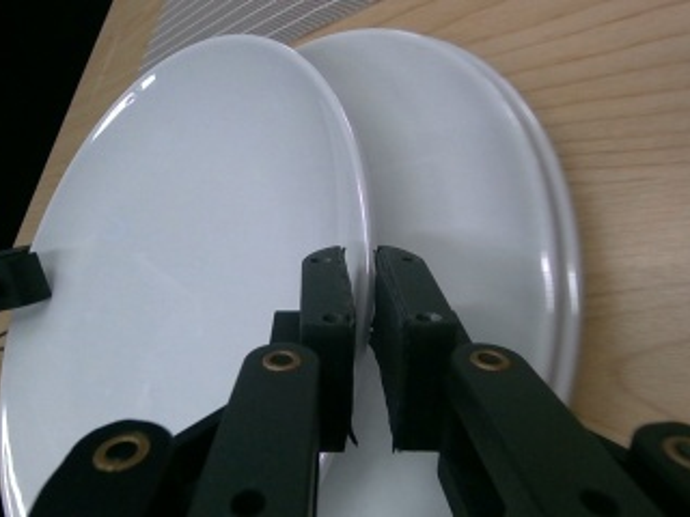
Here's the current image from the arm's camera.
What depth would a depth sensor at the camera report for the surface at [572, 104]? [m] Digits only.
0.127
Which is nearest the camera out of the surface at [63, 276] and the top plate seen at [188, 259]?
top plate seen at [188, 259]
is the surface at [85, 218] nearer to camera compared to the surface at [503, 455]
no
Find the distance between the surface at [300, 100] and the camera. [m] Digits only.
0.161
